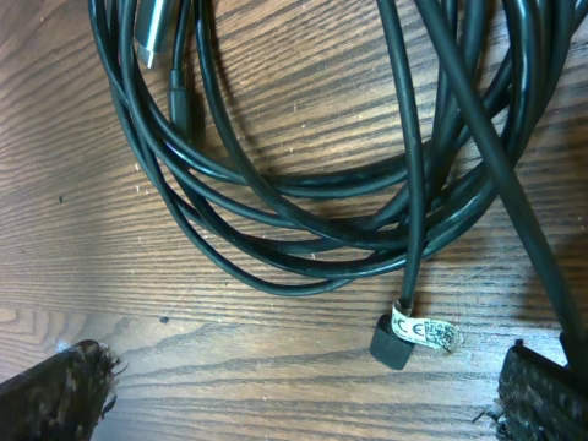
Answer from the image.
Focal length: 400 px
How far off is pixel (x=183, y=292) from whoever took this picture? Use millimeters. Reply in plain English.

Along the camera's viewing axis, pixel (x=183, y=292) is 196mm out.

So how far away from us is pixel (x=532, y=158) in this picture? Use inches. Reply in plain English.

The camera sees pixel (x=532, y=158) at a depth of 3.7in.

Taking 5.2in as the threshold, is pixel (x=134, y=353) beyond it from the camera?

yes

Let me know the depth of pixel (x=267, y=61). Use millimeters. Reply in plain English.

The distance from the camera to pixel (x=267, y=61) is 129mm.

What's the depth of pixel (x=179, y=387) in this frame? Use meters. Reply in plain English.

Along the camera's viewing axis, pixel (x=179, y=387) is 0.227m out.

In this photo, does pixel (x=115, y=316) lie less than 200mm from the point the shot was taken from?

no

